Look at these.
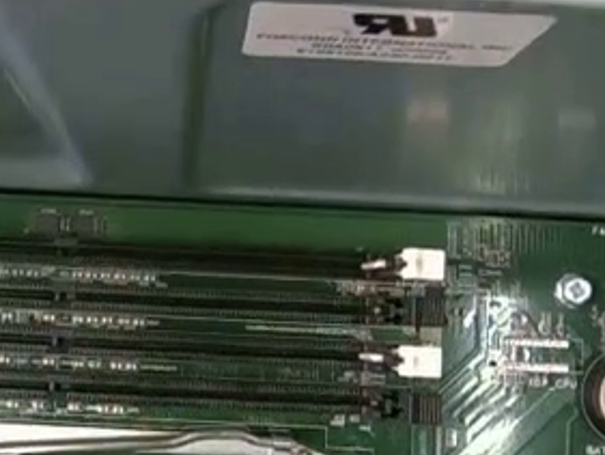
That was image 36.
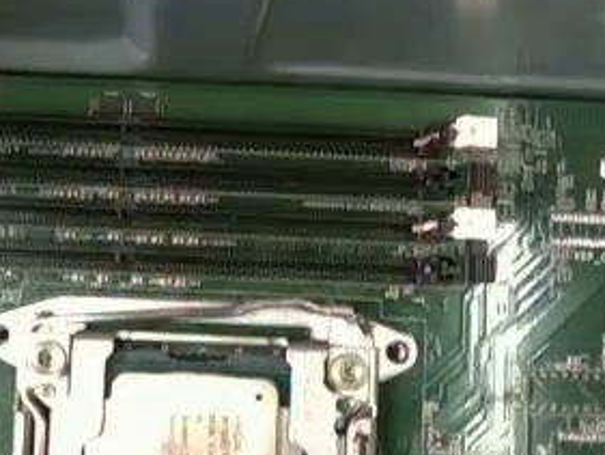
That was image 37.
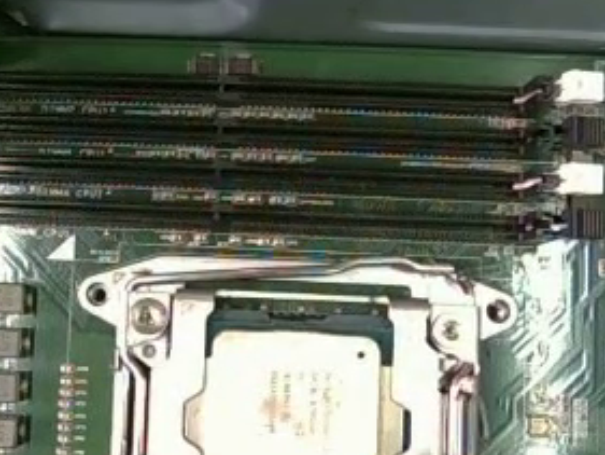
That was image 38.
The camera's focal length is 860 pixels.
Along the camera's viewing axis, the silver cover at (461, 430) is 19.8 cm out.
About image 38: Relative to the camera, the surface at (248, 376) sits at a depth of 19.3 cm.
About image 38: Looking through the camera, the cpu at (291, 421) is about 19.2 cm away.
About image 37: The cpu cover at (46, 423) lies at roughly 18.8 cm from the camera.
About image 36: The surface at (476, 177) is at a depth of 16.9 cm.
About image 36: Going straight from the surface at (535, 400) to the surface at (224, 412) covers 7.1 cm.
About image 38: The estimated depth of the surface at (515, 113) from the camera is 21.0 cm.
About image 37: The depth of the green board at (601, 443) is 21.2 cm.
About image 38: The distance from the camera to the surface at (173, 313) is 19.4 cm.
